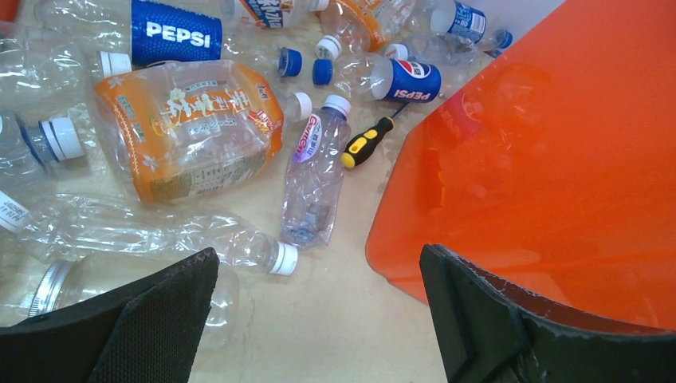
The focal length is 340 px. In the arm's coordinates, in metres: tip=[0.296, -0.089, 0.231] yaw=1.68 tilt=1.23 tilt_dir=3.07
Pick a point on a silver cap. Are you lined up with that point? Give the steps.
Silver cap: at (50, 285)
Where the gripper would land if it went straight down: (228, 285)
Offset right in the image ≈ -0.125 m
Offset up in the image ≈ -0.009 m
Image right, in the arm's axes = (cos(yaw), sin(yaw)) = (cos(1.68), sin(1.68)) = (-0.109, 0.994)
Image up, in the arm's axes = (-sin(yaw), cos(yaw)) = (-0.994, -0.109)
Move = offset right * image right + offset up * image up = -0.125 * (-0.109, 0.994) + (-0.009) * (-0.994, -0.109) = (0.023, -0.123) m
Target = tip + move = (0.296, -0.089) + (0.023, -0.123) = (0.319, -0.212) m
Length of the move = sqrt(0.023^2 + (-0.123)^2) = 0.125 m
Lined up (within 0.02 m)? 0.125 >= 0.02, so no
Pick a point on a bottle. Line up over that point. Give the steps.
Bottle: at (316, 175)
Where the gripper would land if it went straight down: (228, 285)
Offset right in the image ≈ 0.073 m
Offset up in the image ≈ 0.117 m
Image right, in the arm's axes = (cos(yaw), sin(yaw)) = (cos(1.68), sin(1.68)) = (-0.109, 0.994)
Image up, in the arm's axes = (-sin(yaw), cos(yaw)) = (-0.994, -0.109)
Move = offset right * image right + offset up * image up = 0.073 * (-0.109, 0.994) + 0.117 * (-0.994, -0.109) = (-0.124, 0.060) m
Target = tip + move = (0.296, -0.089) + (-0.124, 0.060) = (0.172, -0.029) m
Length of the move = sqrt((-0.124)^2 + 0.060^2) = 0.138 m
Lined up already (within 0.02 m)? 0.138 >= 0.02, so no
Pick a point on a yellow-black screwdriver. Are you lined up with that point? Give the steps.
Yellow-black screwdriver: at (359, 148)
Where the gripper would land if it went straight down: (228, 285)
Offset right in the image ≈ 0.130 m
Offset up in the image ≈ 0.164 m
Image right, in the arm's axes = (cos(yaw), sin(yaw)) = (cos(1.68), sin(1.68)) = (-0.109, 0.994)
Image up, in the arm's axes = (-sin(yaw), cos(yaw)) = (-0.994, -0.109)
Move = offset right * image right + offset up * image up = 0.130 * (-0.109, 0.994) + 0.164 * (-0.994, -0.109) = (-0.177, 0.111) m
Target = tip + move = (0.296, -0.089) + (-0.177, 0.111) = (0.119, 0.022) m
Length of the move = sqrt((-0.177)^2 + 0.111^2) = 0.209 m
Lined up (within 0.02 m)? 0.209 >= 0.02, so no
